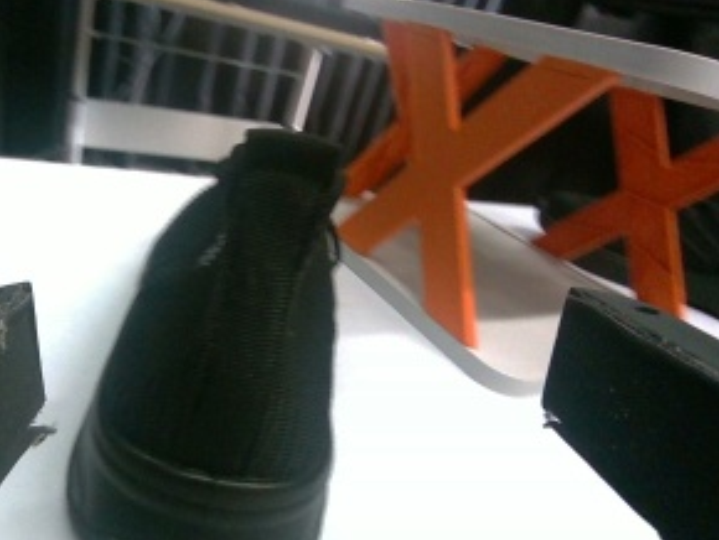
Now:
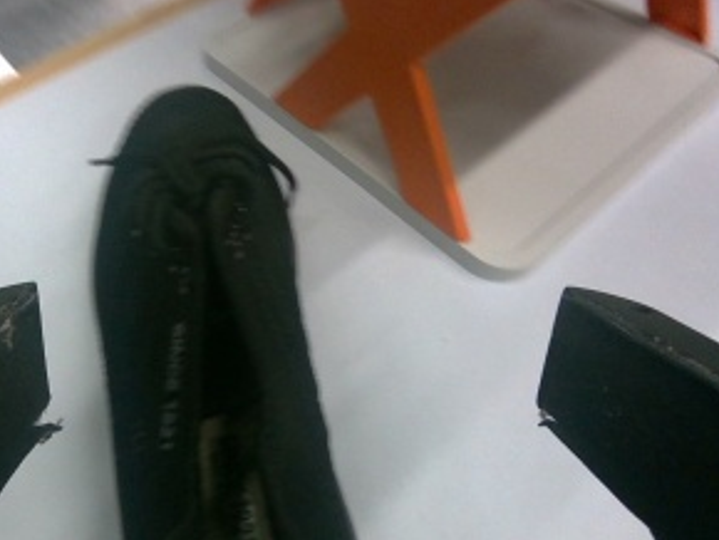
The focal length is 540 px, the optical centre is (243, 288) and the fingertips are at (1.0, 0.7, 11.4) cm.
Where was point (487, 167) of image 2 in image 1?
[496, 323]
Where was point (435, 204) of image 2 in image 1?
[452, 309]
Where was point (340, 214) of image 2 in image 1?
[368, 310]
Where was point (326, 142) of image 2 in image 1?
[369, 265]
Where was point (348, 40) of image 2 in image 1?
[412, 173]
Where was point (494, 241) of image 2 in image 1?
[496, 360]
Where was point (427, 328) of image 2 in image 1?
[425, 394]
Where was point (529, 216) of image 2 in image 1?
[526, 355]
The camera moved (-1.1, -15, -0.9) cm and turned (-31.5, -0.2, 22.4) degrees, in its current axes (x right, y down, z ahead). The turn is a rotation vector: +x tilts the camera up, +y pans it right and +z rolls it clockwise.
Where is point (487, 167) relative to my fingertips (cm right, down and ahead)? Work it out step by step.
In image 1: (496, 323)
Lens distortion: small
With the camera's turn undone = (496, 323) rotated by (31.5, 0.2, -22.4) degrees = (473, -117)
Disparity in y = -117 - 167 = -284 px
Pixels from centre = -117 - 288 = -405 px
Depth = (focal length * move down - pixels from centre * move ahead) / disparity = (540 * (-15) - (-405) * (-0.9)) / (-284) = (-8100 - 364.5) / (-284) = -8464.5 / (-284) = 29.8 cm
Right of the camera = (x - centre x) * depth / focal length = (487 - 243) * 29.8 / 540 = 13.5 cm
Down from the camera = (y - centre y) * depth / focal length = (167 - 288) * 29.8 / 540 = -6.7 cm
Offset = (right, down, depth) - fingertips = (13.5, -6.7, 29.8) - (1.0, 0.7, 11.4) = (12.5, -7.4, 18.4) cm
Between the fingers? no
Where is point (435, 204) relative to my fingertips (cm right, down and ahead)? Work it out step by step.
In image 1: (452, 309)
Lens distortion: small
With the camera's turn undone = (452, 309) rotated by (31.5, 0.2, -22.4) degrees = (420, -113)
Disparity in y = -113 - 204 = -317 px
Pixels from centre = -113 - 288 = -401 px
Depth = (focal length * move down - pixels from centre * move ahead) / disparity = (540 * (-15) - (-401) * (-0.9)) / (-317) = (-8100 - 360.9) / (-317) = -8460.9 / (-317) = 26.7 cm
Right of the camera = (x - centre x) * depth / focal length = (435 - 243) * 26.7 / 540 = 9.5 cm
Down from the camera = (y - centre y) * depth / focal length = (204 - 288) * 26.7 / 540 = -4.2 cm
Offset = (right, down, depth) - fingertips = (9.5, -4.2, 26.7) - (1.0, 0.7, 11.4) = (8.5, -4.9, 15.3) cm
Between the fingers? no
